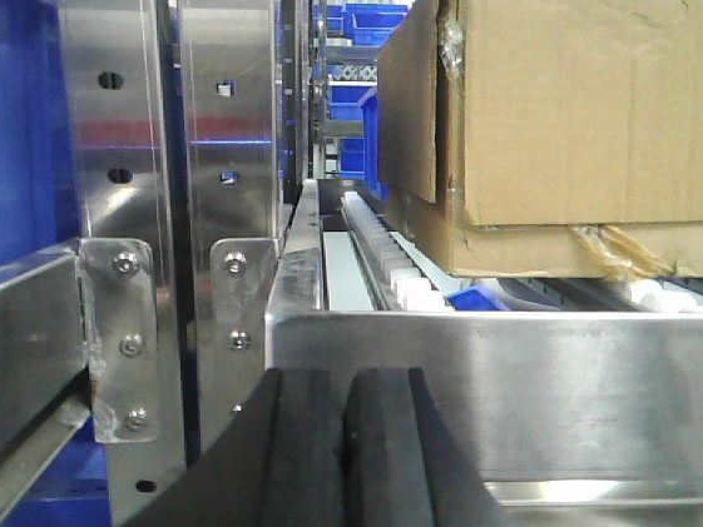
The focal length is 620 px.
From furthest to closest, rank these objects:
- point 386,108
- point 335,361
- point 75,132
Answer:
1. point 386,108
2. point 75,132
3. point 335,361

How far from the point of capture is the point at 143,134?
319 mm

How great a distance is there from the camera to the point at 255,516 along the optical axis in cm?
7.2

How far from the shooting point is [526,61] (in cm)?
38.1

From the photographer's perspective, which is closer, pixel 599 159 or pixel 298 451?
pixel 298 451

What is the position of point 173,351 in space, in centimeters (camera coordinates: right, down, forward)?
(-10.2, 5.0, 35.7)

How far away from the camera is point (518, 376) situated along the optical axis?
253mm

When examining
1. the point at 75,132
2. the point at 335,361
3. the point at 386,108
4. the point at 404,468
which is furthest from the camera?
the point at 386,108

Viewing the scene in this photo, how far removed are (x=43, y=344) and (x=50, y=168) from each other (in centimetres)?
12.6

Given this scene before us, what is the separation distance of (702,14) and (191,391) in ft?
1.28

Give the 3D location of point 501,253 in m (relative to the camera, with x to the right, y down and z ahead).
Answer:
(0.098, -0.007, 0.408)

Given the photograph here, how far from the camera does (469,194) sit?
0.38 meters

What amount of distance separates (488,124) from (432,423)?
0.32 meters

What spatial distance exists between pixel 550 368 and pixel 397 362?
0.06 meters

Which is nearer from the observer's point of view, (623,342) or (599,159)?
(623,342)

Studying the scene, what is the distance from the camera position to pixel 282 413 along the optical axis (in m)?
0.09

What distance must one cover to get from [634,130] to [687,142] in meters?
0.04

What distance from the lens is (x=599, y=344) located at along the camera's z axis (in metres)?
0.26

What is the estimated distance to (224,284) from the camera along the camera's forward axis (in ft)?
1.15

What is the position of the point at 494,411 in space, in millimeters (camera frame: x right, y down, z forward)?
(57, 59, 255)

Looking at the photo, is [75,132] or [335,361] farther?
[75,132]

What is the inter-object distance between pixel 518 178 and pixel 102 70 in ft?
0.81

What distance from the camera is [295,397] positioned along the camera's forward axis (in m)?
0.10
